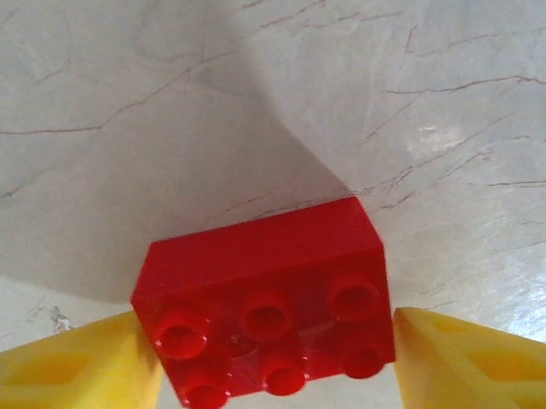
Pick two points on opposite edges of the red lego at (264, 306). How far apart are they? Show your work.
Physical size ≈ 3.6 cm
Edge pixels: (245, 223), (284, 394)
Size in the image = √((284 − 245)² + (394 − 223)²) = 175 px
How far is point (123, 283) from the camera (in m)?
0.093
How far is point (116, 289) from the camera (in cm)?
9.3
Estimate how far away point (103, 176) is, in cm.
8.1
